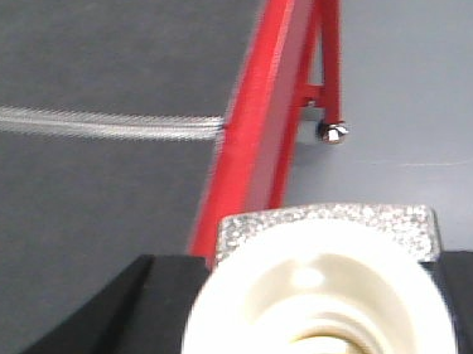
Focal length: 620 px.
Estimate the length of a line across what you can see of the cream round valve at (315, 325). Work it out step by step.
Real size ≈ 4.0 cm
Endpoints: (186, 325), (453, 325)
Size in pixels = 453 − 186 = 267 px
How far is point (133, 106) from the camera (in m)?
0.59
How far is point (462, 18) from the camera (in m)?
1.91
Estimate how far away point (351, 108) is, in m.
1.73
